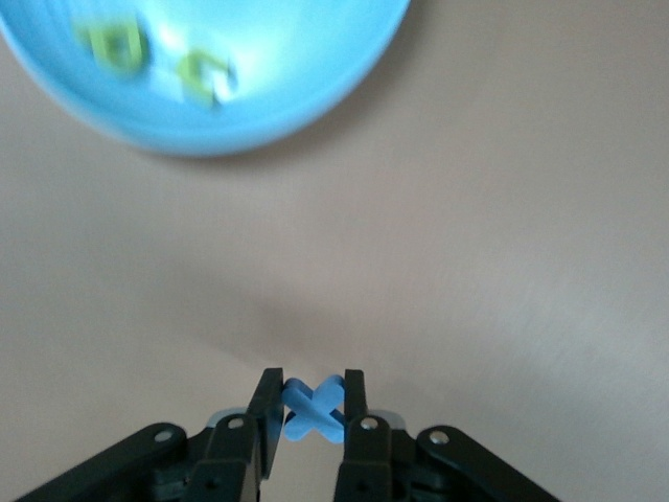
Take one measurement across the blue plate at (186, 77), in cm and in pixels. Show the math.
True span ≈ 14.1 cm
Edge pixels: (35, 77), (362, 77)
Span in the image = 362 - 35 = 327 px
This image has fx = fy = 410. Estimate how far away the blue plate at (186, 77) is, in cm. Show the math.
Distance = focal length × true span / span in the image = 410 × 14.1 / 327 = 17.7 cm
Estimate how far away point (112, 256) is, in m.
0.20
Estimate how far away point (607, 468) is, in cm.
20.2
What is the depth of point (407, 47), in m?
0.20
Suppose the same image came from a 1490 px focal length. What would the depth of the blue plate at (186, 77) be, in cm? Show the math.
Distance = focal length × true span / span in the image = 1490 × 14.1 / 327 = 64.2 cm
